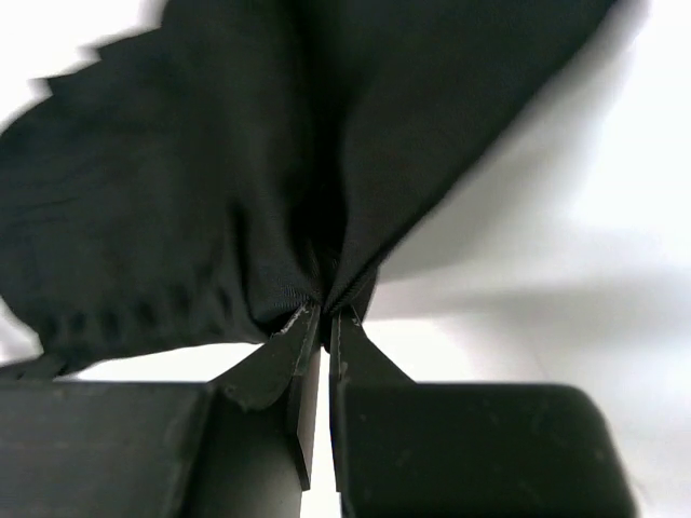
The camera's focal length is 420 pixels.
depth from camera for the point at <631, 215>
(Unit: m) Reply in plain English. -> Its depth is about 0.200m.
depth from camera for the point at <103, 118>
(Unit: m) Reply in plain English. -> Its depth is about 0.290m.
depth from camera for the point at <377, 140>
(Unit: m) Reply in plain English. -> Its depth is about 0.206m.
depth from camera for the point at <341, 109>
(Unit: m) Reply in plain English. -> Its depth is about 0.213m.
